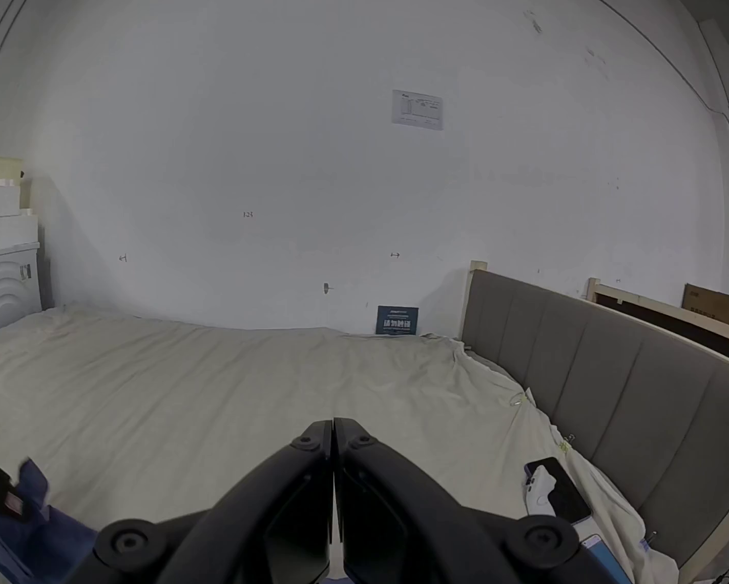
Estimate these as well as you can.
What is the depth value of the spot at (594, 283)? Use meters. ~1.289 meters
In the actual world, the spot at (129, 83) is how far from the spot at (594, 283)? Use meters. ~2.621 meters
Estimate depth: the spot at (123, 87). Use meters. ~0.856 meters
